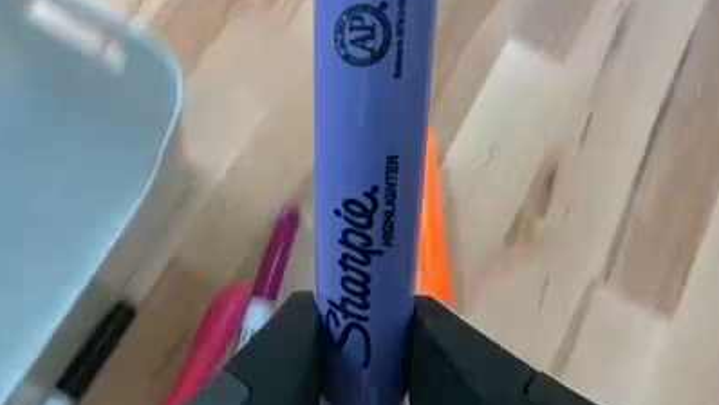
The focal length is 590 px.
<question>Which one is more in the foreground, point (268, 69) or point (354, 259)?</question>
<answer>Point (354, 259)</answer>
<question>depth from camera for point (257, 219)
Answer in mm.</question>
<answer>298 mm</answer>
<question>What's the depth of point (111, 78) in this frame (mm)?</question>
<answer>273 mm</answer>
<question>Not the pixel distance, the real one: how far is point (268, 69) from point (257, 219) (mm)?</question>
<answer>90 mm</answer>
